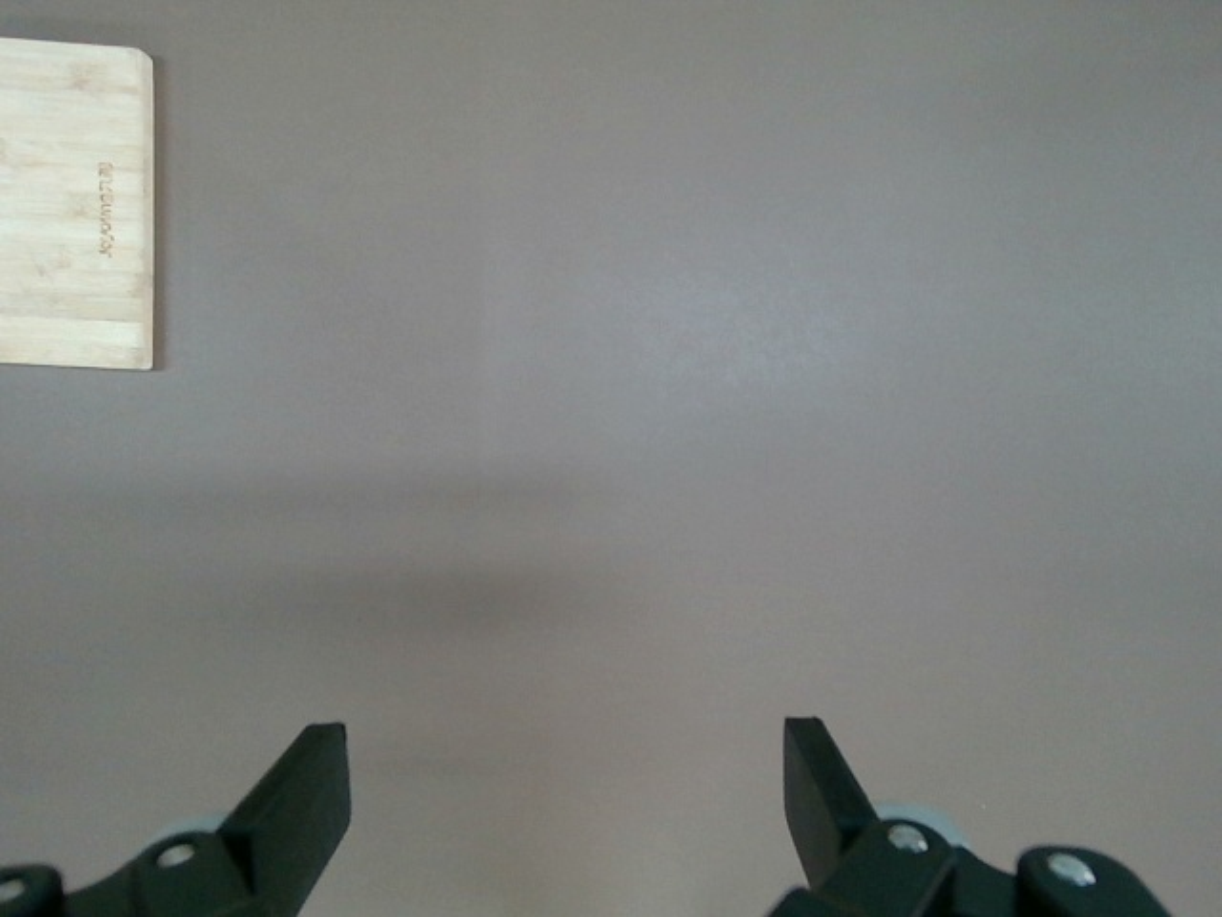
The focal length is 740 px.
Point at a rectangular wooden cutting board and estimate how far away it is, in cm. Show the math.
Position in the image: (73, 100)
Opposite edges: (77, 44), (77, 365)
Size in the image = 365 - 44 = 321 px
Real size ≈ 23.9 cm
Depth = focal length · real size / size in the image = 740 · 23.9 / 321 = 55.1 cm
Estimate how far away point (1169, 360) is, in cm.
59.5
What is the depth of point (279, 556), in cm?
60.4
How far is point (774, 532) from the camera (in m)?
0.61
